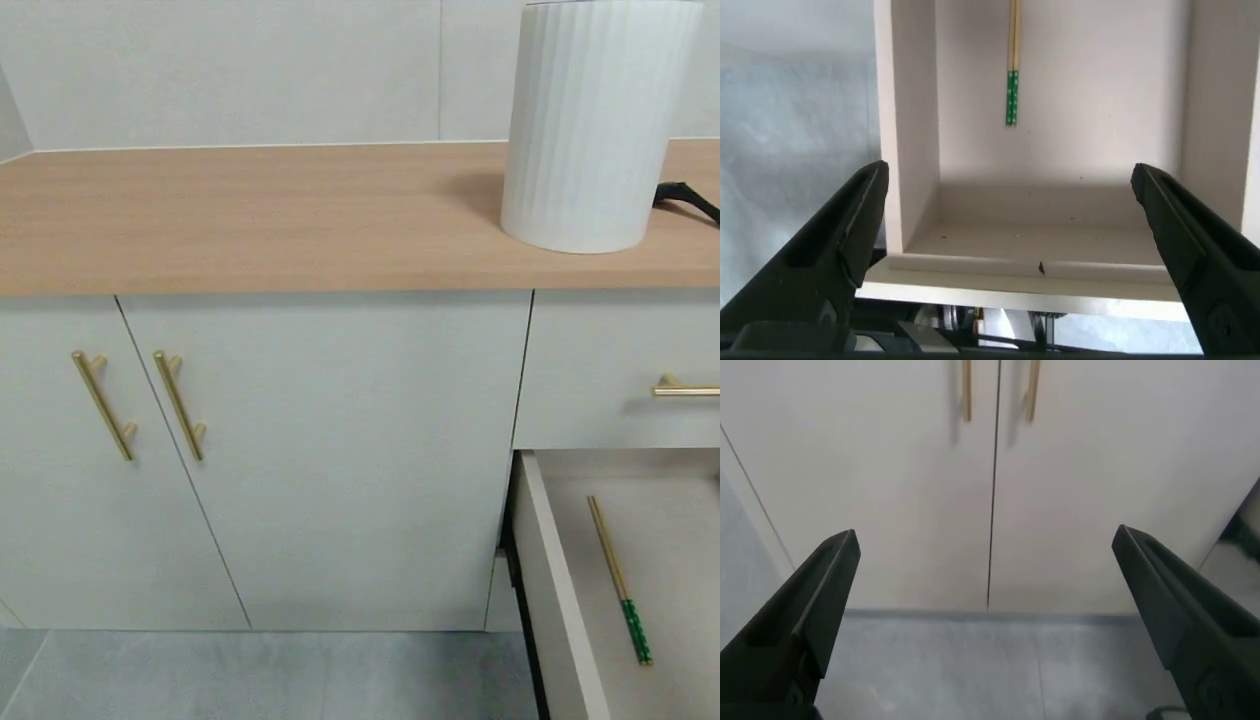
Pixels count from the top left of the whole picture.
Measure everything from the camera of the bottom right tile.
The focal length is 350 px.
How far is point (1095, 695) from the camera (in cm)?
72.9
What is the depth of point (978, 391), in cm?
44.0
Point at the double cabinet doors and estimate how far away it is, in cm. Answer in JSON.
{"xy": [1100, 486], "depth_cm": 53.2}
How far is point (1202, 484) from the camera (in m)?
0.521
